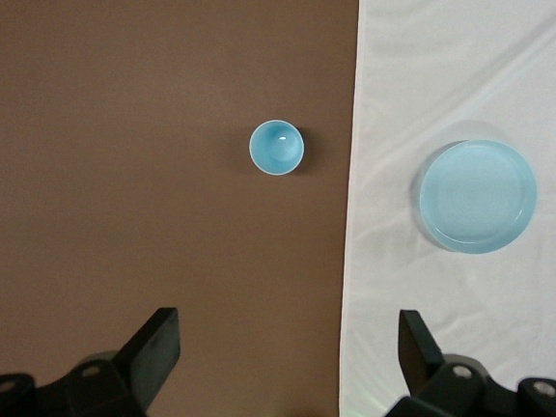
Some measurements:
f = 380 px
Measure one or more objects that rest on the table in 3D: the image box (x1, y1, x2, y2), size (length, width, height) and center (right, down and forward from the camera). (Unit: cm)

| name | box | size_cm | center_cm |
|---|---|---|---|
| light blue cup | [249, 120, 304, 176] | [8.1, 7.9, 3.4] | [-0.1, -9.5, 58.5] |

